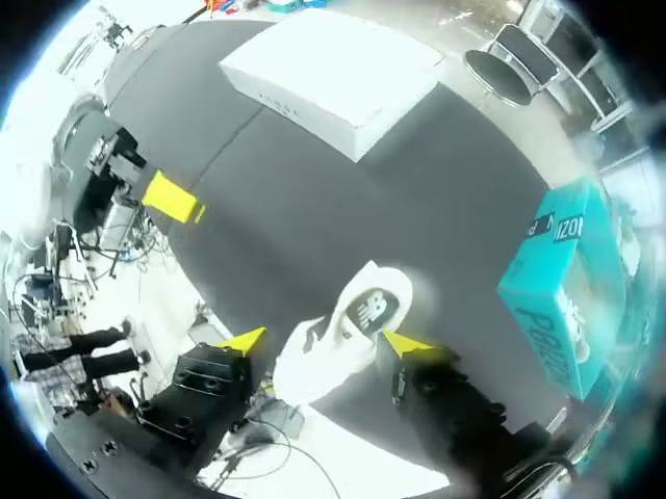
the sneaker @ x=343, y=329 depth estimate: 26.3 cm
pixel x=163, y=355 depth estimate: 127.7 cm
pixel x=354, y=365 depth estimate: 24.7 cm
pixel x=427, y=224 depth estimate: 33.9 cm
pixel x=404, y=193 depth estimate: 34.6 cm
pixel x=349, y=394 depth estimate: 34.2 cm
